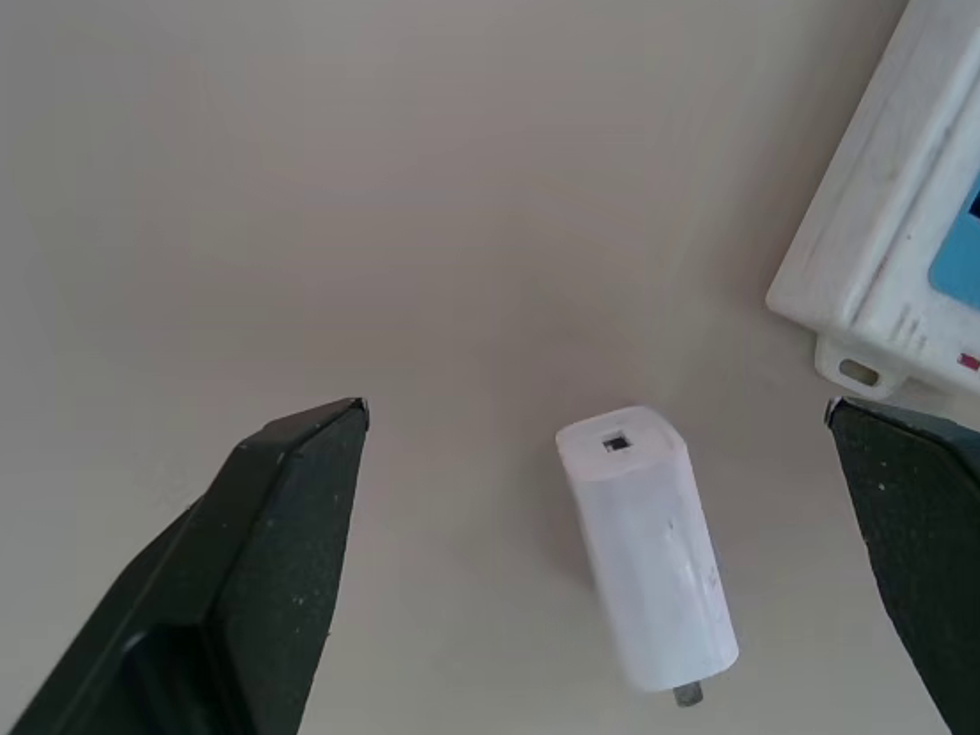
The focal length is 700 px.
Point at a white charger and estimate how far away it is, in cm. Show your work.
Pixel: (645, 547)
Endpoints: (594, 572), (710, 539)
Apparent size = sqrt((710 - 594)^2 + (572 - 539)^2) = 121 px
Actual size: about 2.5 cm
Distance from the camera = focal length * actual size / apparent size = 700 * 2.5 / 121 = 14.5 cm
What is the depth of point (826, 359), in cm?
16.1
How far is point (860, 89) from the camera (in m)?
0.154
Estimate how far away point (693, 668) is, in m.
0.145
